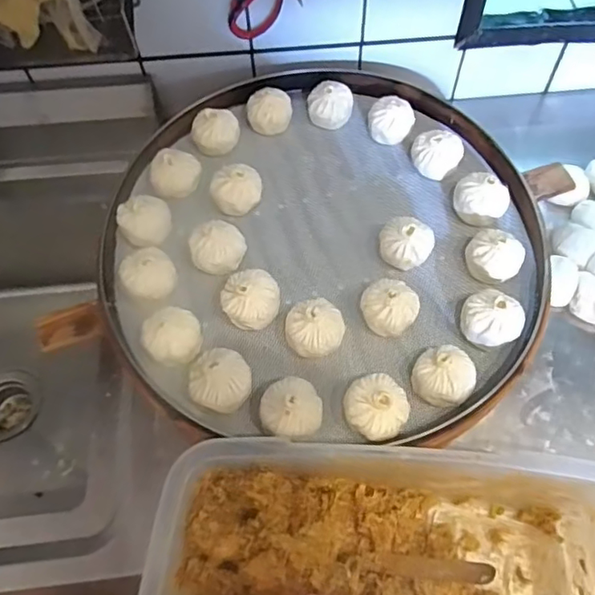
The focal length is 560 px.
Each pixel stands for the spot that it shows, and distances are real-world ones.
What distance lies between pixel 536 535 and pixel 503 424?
113mm

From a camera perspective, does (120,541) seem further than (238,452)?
Yes

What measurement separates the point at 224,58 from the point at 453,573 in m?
0.67

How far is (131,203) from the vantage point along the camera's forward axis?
642mm

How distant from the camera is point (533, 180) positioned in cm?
69.7

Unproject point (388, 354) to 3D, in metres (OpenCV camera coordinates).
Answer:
(0.098, 0.061, 0.604)

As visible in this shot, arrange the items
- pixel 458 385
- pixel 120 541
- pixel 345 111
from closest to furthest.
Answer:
pixel 458 385, pixel 120 541, pixel 345 111

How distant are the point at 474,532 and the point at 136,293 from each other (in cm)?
42.8

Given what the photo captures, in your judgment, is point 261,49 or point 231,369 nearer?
point 231,369

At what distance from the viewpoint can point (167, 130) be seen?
2.358 ft

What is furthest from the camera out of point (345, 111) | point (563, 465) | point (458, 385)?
point (345, 111)

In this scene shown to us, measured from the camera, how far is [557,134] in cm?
82.0

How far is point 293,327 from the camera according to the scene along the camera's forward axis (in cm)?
57.3

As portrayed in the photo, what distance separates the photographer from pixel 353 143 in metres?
0.72

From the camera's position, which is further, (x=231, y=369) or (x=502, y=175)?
(x=502, y=175)

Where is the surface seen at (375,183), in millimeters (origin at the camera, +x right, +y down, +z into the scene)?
(99, -145, 698)

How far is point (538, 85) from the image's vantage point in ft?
2.74

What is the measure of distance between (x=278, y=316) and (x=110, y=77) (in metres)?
0.42

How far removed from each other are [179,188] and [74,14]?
0.21 metres

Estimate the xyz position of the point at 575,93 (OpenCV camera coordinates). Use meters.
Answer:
(0.444, -0.326, 0.854)

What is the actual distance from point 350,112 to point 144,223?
30.8 centimetres

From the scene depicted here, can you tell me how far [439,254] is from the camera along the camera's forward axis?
2.121 ft

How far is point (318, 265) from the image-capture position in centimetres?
65.4
